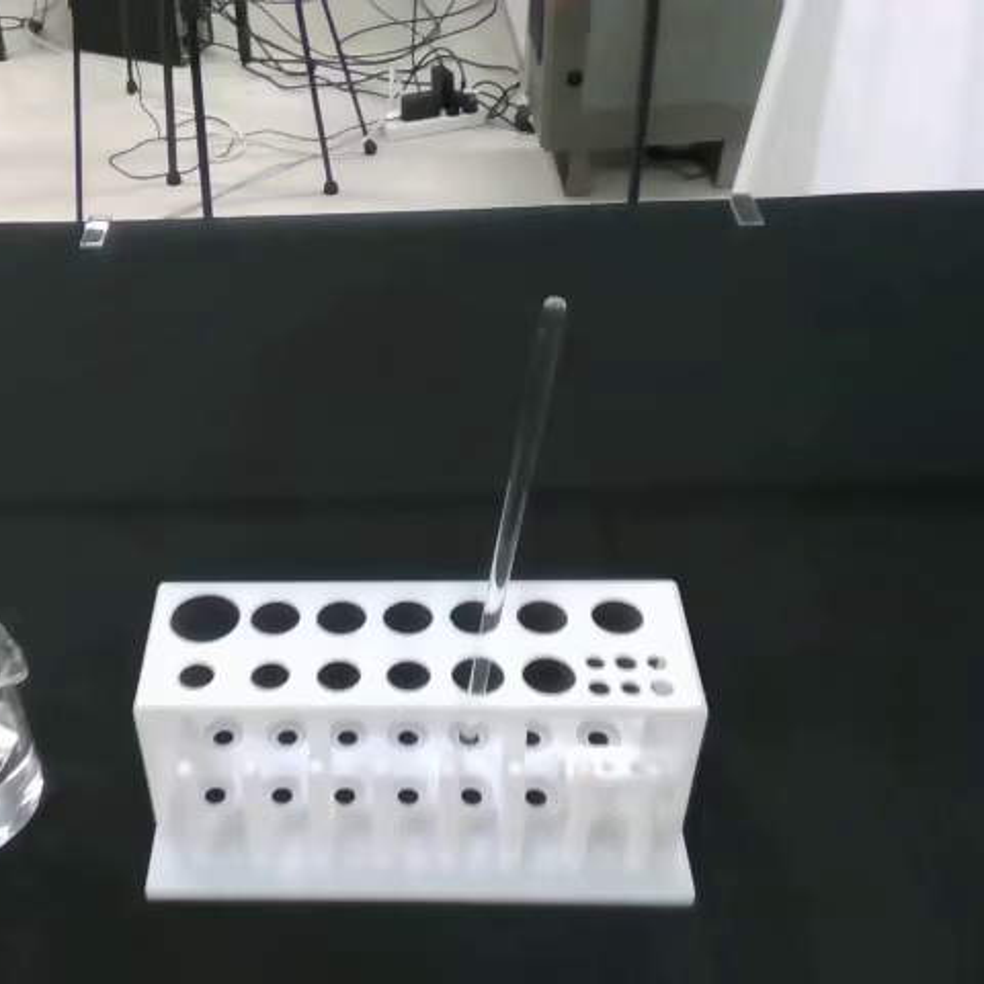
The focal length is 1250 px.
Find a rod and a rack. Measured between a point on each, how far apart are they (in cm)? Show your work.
Rod: at (517, 470), depth ≈ 47.2 cm
Rack: at (421, 749), depth ≈ 51.3 cm
Offset across the image ≈ 11.9 cm
Depth offset = 51.3 - 47.2 = 4.1 cm
Total distance = √(offset across the image² + depth offset²) = √(11.9² + 4.1²) = 12.6 cm
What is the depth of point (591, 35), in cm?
227.9
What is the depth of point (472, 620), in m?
0.539
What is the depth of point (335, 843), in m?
0.537
